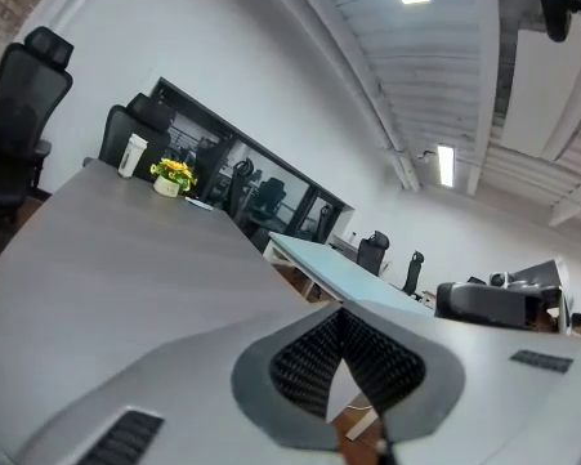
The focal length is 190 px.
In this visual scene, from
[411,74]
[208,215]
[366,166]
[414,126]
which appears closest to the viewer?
[208,215]

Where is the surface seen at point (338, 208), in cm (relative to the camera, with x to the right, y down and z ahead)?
(95.0, -48.7, 377.9)

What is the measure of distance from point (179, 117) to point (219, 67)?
2.039 feet

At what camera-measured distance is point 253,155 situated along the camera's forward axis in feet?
7.47

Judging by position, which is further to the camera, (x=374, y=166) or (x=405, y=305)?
(x=374, y=166)

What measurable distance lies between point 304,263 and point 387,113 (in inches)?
75.77

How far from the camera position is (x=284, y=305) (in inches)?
25.03

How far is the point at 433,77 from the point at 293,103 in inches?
64.08

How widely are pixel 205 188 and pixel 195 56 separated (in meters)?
1.28

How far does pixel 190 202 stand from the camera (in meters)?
1.08

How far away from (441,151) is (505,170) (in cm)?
151.4

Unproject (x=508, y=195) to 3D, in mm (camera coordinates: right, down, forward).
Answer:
(3893, -535, 2090)

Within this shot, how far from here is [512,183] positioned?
1811 millimetres

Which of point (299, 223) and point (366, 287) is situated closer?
point (366, 287)

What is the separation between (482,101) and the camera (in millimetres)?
900

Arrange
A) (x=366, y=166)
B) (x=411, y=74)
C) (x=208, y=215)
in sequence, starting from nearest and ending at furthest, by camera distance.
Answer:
1. (x=208, y=215)
2. (x=411, y=74)
3. (x=366, y=166)

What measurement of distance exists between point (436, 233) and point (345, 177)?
210.9 cm

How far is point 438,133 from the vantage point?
2090mm

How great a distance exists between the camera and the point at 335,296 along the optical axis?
1029 mm

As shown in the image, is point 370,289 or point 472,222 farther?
point 472,222

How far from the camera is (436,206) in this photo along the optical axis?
3.12m

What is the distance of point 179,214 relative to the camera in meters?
0.86

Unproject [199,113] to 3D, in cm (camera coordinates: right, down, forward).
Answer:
(-96.4, -112.5, 169.6)
